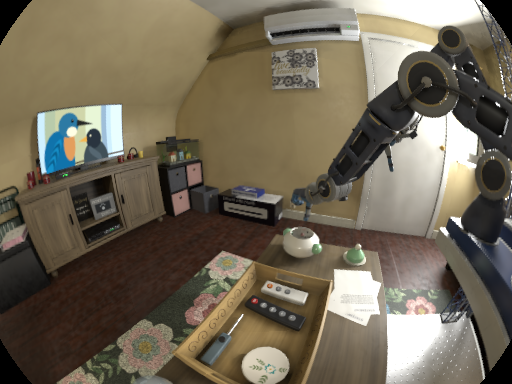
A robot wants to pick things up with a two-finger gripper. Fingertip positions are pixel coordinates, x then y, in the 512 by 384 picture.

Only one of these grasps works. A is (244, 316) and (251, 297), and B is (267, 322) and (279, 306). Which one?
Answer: B

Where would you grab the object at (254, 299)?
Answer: [[268, 323], [272, 302]]

